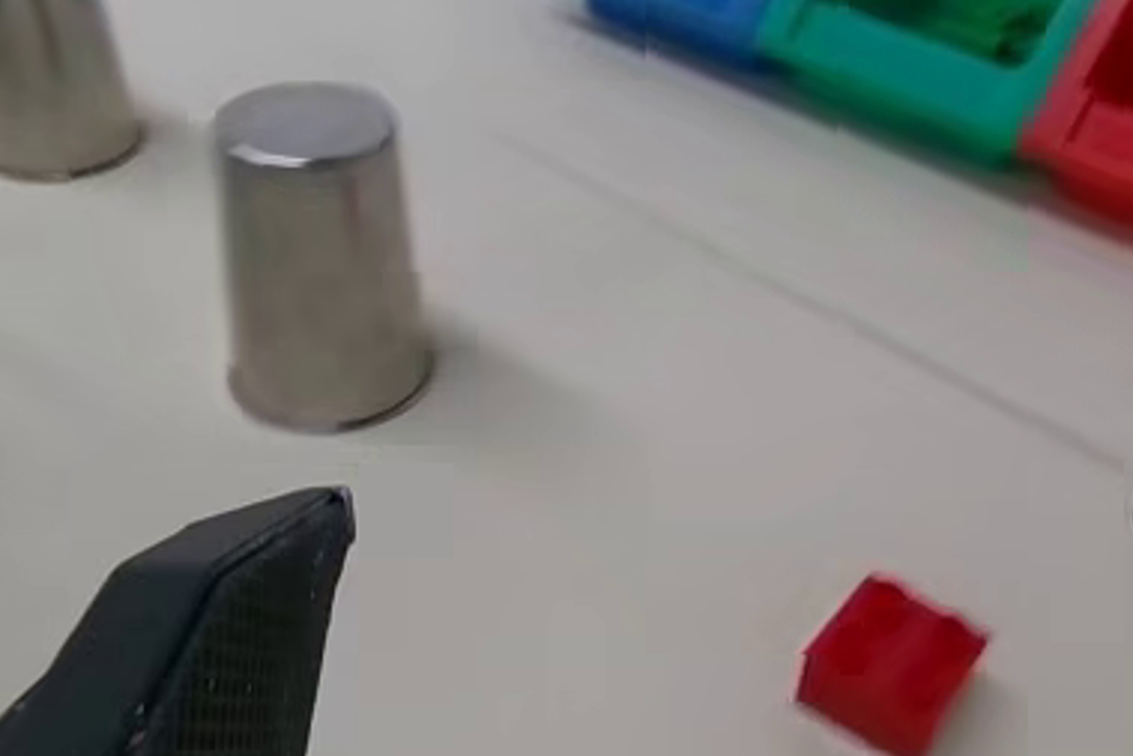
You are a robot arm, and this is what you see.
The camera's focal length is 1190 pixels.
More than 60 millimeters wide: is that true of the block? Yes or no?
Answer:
No.
